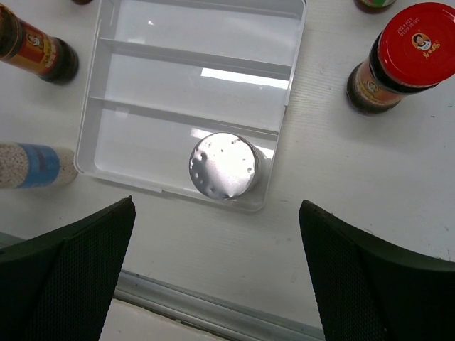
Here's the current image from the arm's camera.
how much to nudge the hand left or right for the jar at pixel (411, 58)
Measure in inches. 6 in to the right, roughly.
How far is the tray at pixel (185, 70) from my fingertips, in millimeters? 294 mm.
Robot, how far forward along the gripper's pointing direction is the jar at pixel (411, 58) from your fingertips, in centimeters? About 13 cm, forward only.
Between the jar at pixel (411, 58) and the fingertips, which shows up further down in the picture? In the picture, the fingertips appear further down.
